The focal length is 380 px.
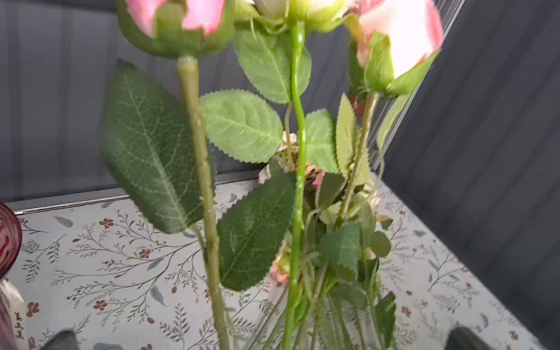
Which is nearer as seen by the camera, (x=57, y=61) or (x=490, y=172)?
(x=57, y=61)

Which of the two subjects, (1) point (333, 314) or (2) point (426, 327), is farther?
(2) point (426, 327)

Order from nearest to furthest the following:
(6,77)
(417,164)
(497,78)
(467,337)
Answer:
(467,337), (6,77), (497,78), (417,164)

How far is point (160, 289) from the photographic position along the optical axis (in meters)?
0.52

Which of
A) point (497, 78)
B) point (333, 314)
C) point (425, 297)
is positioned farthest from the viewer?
point (497, 78)

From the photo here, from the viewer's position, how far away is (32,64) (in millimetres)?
455

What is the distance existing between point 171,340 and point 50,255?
0.19 metres

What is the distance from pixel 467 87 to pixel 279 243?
75.9cm

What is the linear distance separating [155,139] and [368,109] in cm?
11.8

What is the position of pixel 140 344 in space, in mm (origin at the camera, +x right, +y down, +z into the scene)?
(-166, 184, 462)

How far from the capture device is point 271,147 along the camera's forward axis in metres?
0.20

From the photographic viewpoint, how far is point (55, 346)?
0.285ft

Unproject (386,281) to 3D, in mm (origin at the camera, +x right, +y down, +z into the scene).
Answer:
(179, 164, 678)

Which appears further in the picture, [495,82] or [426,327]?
[495,82]

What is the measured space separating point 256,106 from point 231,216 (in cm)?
5.9

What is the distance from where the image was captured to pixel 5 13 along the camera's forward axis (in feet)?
1.33

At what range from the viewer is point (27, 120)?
0.50 meters

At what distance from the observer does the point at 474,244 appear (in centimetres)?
82.4

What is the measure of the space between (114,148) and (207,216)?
5.2 cm

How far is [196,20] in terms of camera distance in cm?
12.4

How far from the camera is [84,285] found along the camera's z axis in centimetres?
48.8

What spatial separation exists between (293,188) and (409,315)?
55.3 centimetres

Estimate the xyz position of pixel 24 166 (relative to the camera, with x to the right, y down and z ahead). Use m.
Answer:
(-0.373, -0.013, 0.537)
